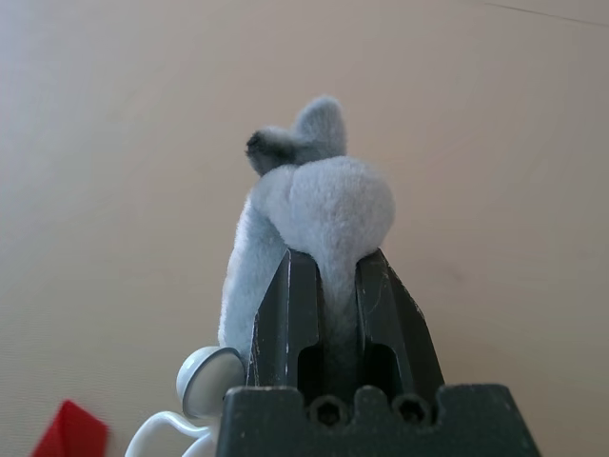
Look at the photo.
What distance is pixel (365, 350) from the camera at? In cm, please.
The camera is 7.8 centimeters from pixel (365, 350).
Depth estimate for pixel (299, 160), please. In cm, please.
Around 11.8 centimeters.
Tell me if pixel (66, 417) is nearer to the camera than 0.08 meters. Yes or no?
no
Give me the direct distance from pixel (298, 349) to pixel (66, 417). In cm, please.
I get 12.4 centimeters.
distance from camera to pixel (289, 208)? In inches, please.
It's 4.1 inches away.
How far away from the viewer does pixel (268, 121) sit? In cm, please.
Roughly 23.8 centimeters from the viewpoint.
